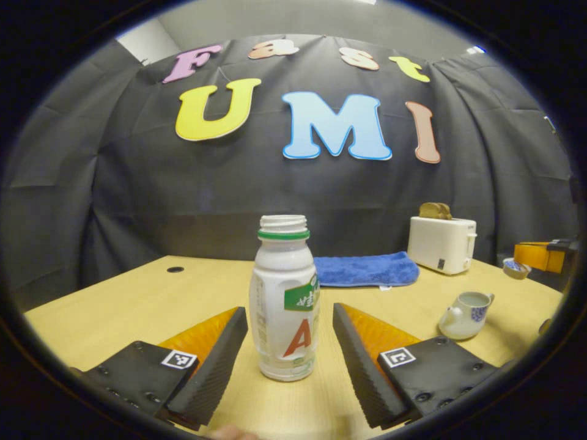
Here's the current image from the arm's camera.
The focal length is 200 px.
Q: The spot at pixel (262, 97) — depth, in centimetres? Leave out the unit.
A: 60.6
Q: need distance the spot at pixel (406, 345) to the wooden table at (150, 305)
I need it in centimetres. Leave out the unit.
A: 44.9
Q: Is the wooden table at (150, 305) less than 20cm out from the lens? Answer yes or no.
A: No.
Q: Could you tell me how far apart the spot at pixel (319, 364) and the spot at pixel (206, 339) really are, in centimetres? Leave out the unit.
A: 18.2
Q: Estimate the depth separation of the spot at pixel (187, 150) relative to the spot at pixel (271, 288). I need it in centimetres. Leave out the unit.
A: 47.8
